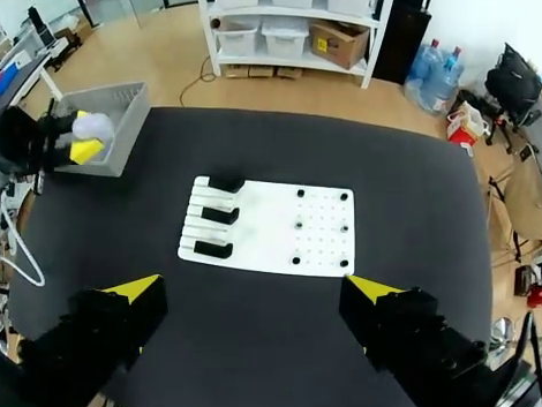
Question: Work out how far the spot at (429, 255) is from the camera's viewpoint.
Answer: Seen from the camera, the spot at (429, 255) lies at a depth of 15.3 inches.

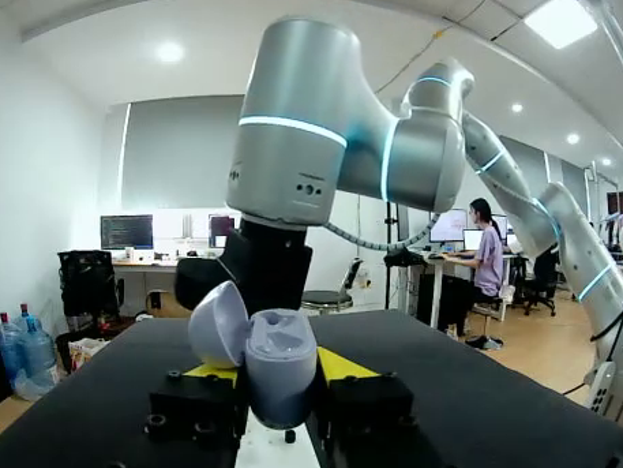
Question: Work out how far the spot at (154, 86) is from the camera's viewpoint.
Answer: Seen from the camera, the spot at (154, 86) lies at a depth of 92.1 inches.

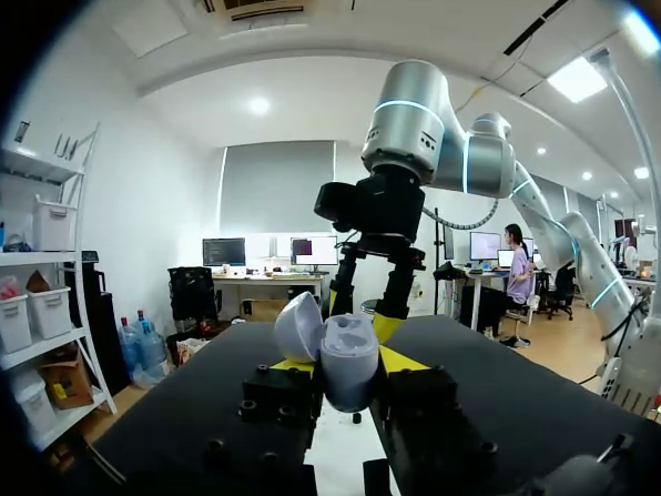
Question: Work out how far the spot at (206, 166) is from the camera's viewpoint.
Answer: Seen from the camera, the spot at (206, 166) lies at a depth of 115.1 inches.

